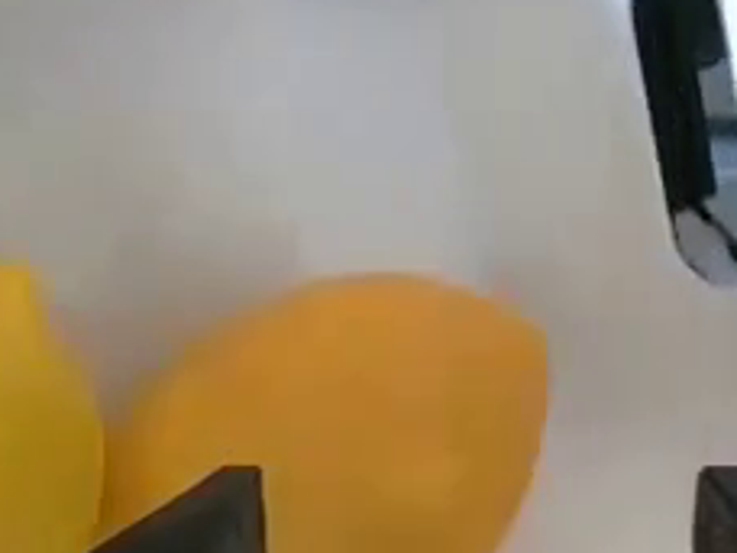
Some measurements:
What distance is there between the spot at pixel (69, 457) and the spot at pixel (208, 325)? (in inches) About 2.3 inches, straight-line.
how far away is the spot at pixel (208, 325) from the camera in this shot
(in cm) The camera is 19.4 centimetres from the spot at pixel (208, 325).
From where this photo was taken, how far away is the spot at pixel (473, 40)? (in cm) 21.6 centimetres or so.
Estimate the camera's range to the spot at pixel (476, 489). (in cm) About 15.8 centimetres.
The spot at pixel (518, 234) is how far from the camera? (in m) It's 0.221 metres away.
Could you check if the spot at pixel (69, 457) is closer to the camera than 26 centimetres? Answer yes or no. yes
